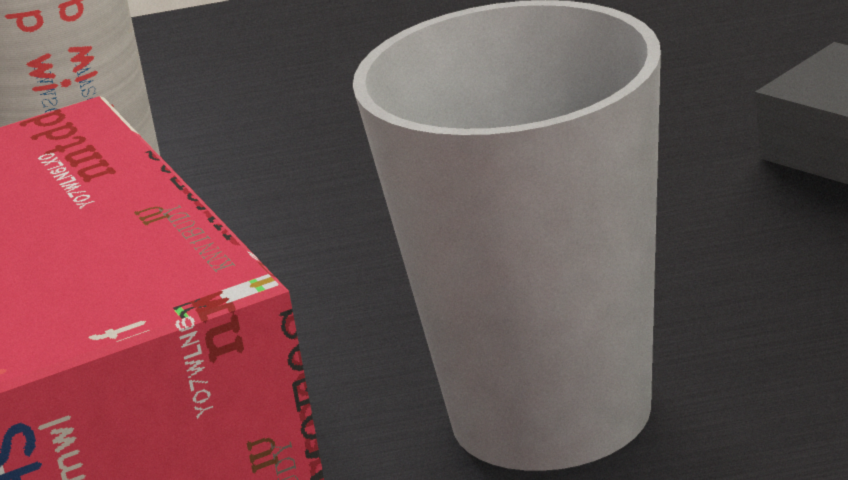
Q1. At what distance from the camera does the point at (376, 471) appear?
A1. about 23.5 inches

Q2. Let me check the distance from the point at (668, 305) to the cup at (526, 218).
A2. about 4.5 inches

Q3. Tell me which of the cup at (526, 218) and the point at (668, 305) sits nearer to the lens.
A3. the cup at (526, 218)

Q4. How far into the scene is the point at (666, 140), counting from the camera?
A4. about 28.9 inches

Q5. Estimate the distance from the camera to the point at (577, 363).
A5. about 22.4 inches

